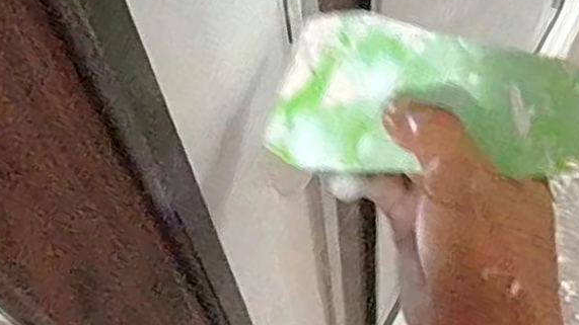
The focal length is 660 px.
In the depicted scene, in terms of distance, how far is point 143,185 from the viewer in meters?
0.296

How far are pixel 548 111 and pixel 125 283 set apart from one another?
0.209 metres

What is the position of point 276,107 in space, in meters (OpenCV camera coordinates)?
(-0.006, -0.027, 0.322)

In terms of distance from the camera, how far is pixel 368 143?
0.302 meters

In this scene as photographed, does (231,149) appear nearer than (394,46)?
No

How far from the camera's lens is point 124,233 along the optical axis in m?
0.302

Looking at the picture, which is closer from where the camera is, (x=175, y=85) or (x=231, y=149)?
(x=175, y=85)

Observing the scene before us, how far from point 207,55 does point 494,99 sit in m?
0.128

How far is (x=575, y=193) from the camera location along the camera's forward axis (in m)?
1.654

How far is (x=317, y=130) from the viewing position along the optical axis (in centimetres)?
31.1

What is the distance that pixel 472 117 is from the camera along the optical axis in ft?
0.939

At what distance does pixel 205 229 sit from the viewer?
35.7 centimetres

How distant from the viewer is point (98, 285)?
0.305 m

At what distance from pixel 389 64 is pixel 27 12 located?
164mm

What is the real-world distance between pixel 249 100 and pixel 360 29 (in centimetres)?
7.2

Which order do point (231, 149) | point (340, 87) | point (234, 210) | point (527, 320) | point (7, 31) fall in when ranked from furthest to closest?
point (234, 210)
point (231, 149)
point (340, 87)
point (527, 320)
point (7, 31)

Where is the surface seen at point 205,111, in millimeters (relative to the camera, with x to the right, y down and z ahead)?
(-40, -24, 313)

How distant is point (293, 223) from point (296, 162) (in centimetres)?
17.6

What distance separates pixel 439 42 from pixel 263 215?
17.7 cm

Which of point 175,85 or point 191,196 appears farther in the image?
point 191,196

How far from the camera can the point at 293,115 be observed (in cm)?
31.8

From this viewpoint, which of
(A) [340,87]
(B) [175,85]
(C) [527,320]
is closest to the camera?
(C) [527,320]

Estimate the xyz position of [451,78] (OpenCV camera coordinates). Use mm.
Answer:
(72, -37, 293)
